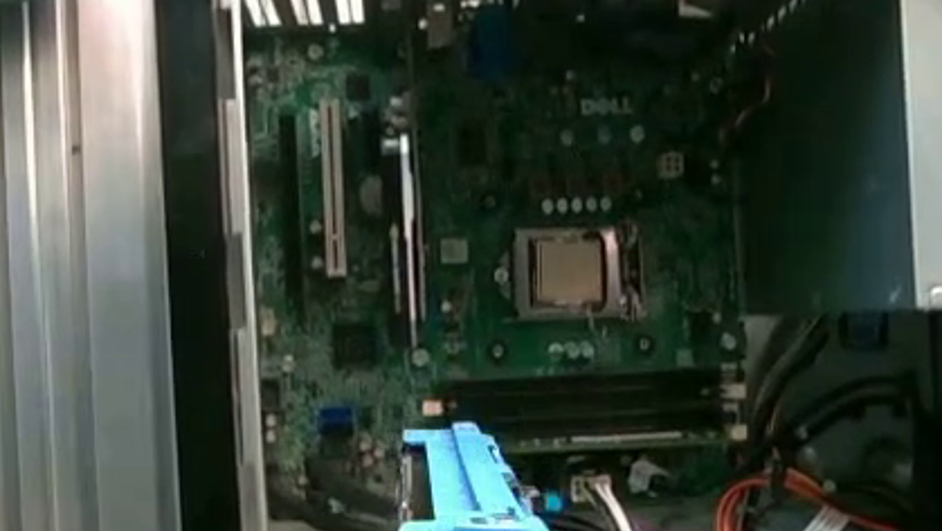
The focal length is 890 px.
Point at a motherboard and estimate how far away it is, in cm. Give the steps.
Position in the image: (495, 241)
Endpoints: (485, 10), (505, 446)
Apparent span = sqrt((505 - 485)^2 + (446 - 10)^2) = 436 px
Actual span ≈ 20.8 cm
Depth = focal length * actual span / apparent span = 890 * 20.8 / 436 = 42.5 cm
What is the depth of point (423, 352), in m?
0.445
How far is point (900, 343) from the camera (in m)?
0.464
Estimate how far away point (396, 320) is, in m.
0.378
